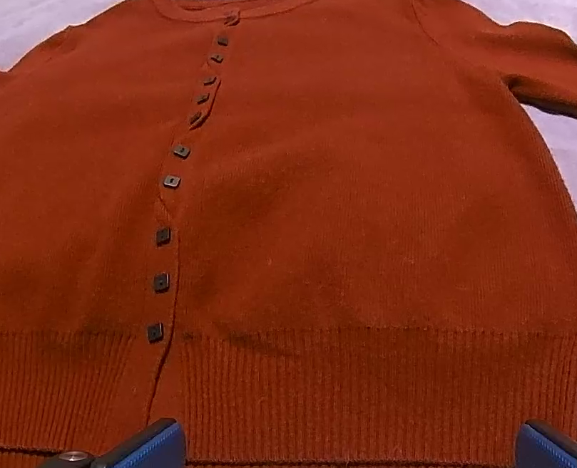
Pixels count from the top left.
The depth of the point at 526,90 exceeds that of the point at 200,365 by 111 millimetres.
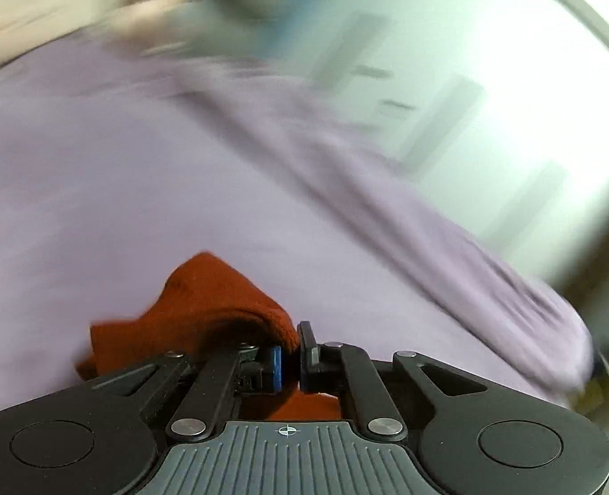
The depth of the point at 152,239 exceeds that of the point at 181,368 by 250 millimetres.
